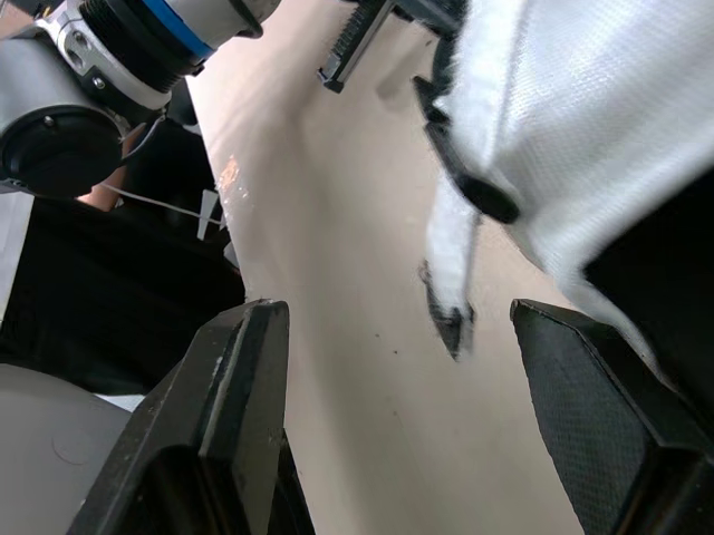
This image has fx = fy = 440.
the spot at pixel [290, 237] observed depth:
227 millimetres
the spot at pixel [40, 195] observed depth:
236 millimetres
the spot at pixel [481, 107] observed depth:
72 millimetres
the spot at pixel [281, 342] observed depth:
90 millimetres
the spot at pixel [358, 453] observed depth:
158 millimetres
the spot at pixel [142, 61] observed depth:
224 millimetres
